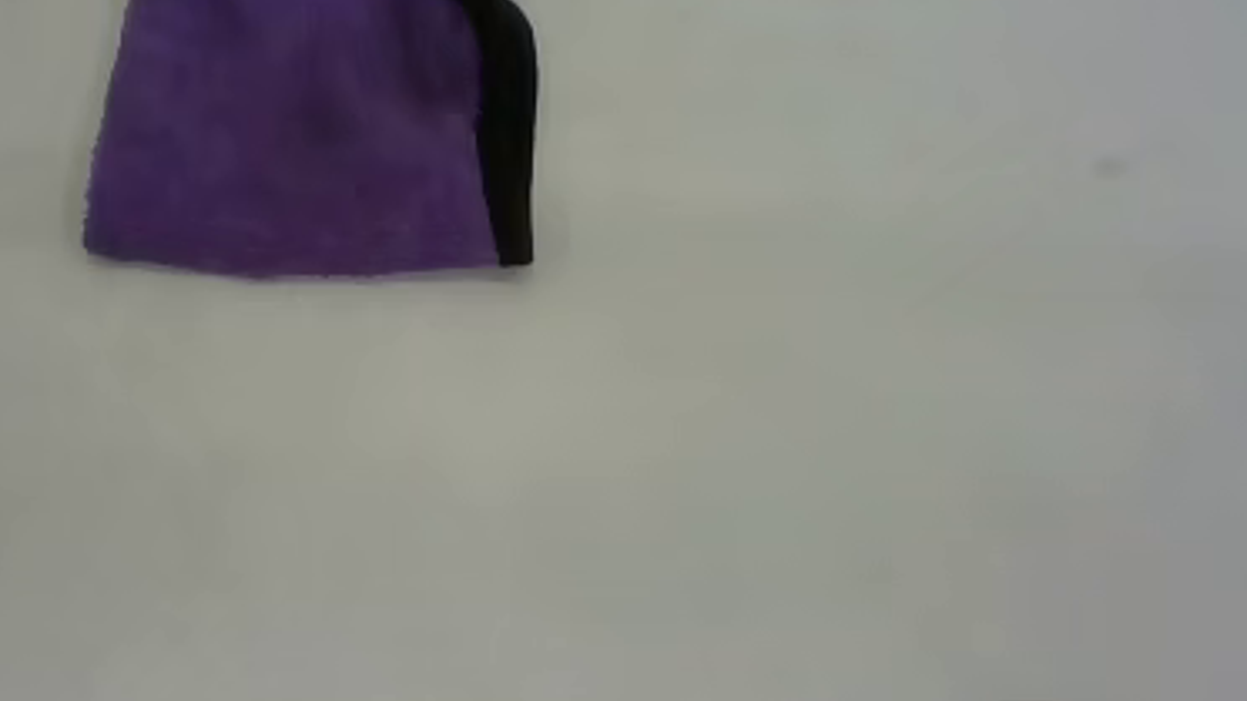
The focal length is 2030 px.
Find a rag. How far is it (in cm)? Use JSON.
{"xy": [306, 92], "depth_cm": 55.3}
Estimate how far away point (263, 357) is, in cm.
52.7
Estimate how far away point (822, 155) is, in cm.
56.3
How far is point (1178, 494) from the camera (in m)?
0.511
